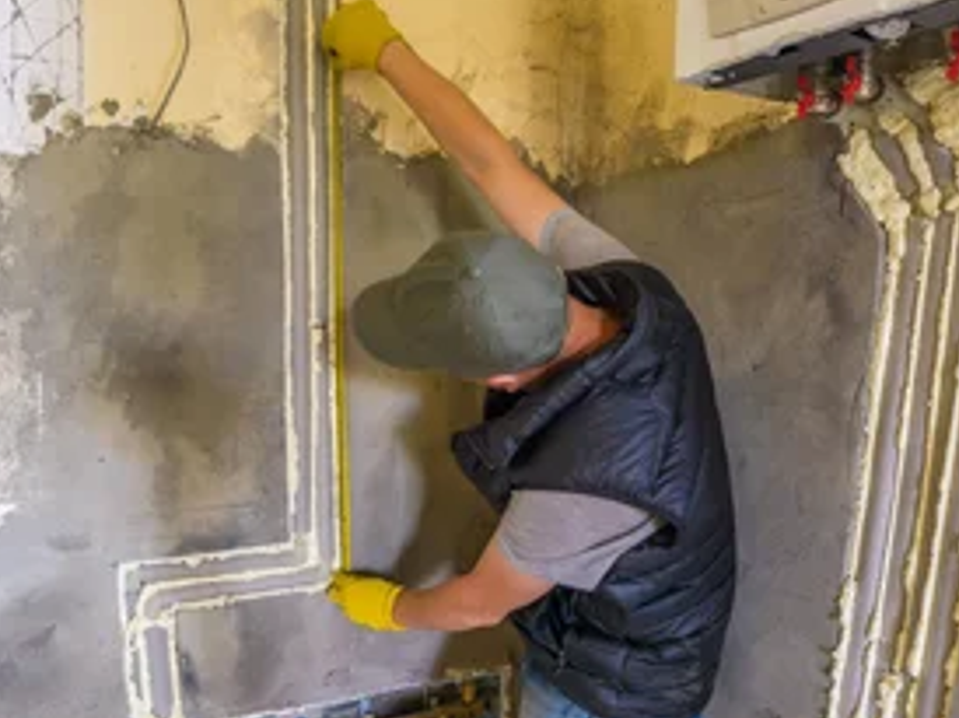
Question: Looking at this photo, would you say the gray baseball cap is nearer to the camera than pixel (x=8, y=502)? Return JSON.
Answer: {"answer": true}

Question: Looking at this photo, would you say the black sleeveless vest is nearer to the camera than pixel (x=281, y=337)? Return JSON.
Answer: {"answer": true}

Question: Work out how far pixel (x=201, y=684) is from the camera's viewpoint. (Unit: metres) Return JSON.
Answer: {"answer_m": 1.69}

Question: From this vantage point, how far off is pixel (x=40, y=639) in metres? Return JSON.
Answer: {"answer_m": 1.58}

